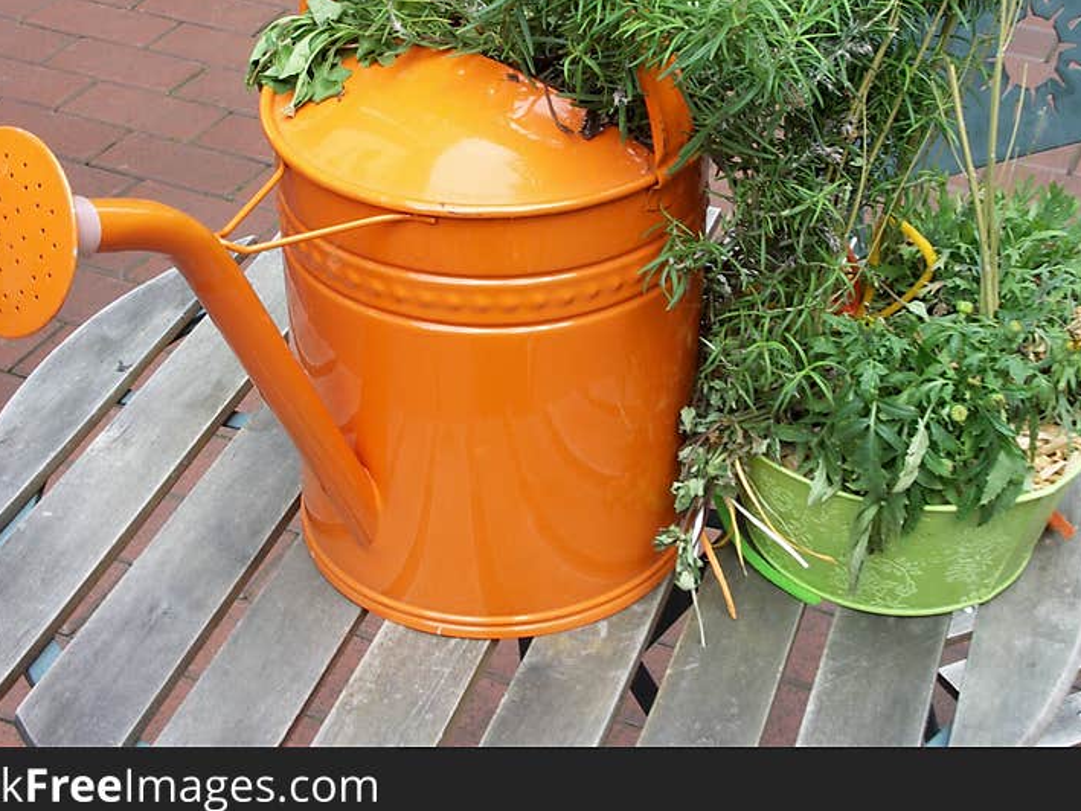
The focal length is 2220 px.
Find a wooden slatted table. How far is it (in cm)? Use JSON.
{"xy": [281, 654], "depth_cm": 122.0}
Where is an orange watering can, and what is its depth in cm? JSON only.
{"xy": [423, 316], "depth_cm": 112.5}
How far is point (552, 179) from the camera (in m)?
1.097
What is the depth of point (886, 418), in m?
1.147
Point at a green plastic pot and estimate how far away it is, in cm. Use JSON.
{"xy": [912, 558], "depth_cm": 119.9}
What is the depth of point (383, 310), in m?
1.135
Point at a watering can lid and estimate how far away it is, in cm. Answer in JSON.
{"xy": [453, 139], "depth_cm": 110.9}
